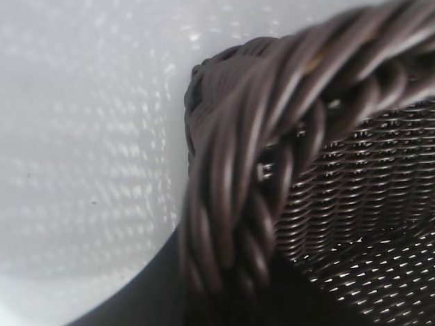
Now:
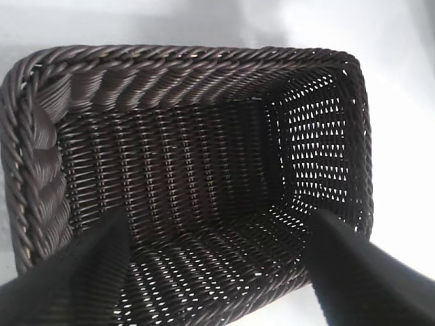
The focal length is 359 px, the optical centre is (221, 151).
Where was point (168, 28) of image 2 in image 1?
out of view
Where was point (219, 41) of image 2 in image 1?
out of view
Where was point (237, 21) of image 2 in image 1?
out of view
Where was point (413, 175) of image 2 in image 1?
out of view
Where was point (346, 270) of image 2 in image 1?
on the gripper
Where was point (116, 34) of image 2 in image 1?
out of view
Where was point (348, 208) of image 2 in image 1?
out of view
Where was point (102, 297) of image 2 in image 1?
on the gripper
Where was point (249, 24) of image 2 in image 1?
out of view
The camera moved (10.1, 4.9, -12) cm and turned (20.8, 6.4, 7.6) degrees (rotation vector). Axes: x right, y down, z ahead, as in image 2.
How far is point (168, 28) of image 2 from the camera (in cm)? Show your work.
In image 1: out of view, so can't triangulate
Depth by eye ≈ 33.8 cm
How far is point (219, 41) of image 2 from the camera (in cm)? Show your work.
In image 1: out of view, so can't triangulate
Depth by eye ≈ 36.8 cm
